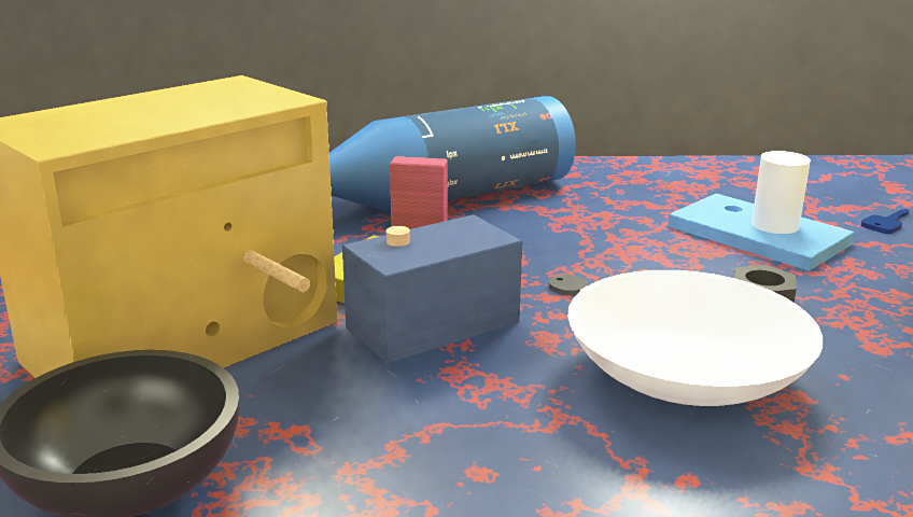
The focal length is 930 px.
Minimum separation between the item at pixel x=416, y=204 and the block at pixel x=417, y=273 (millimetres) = 52 millimetres
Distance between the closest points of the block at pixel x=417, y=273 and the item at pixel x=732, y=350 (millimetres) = 34 millimetres
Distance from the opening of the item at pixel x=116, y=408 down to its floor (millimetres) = 30 millimetres
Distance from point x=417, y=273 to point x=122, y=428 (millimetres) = 147 millimetres
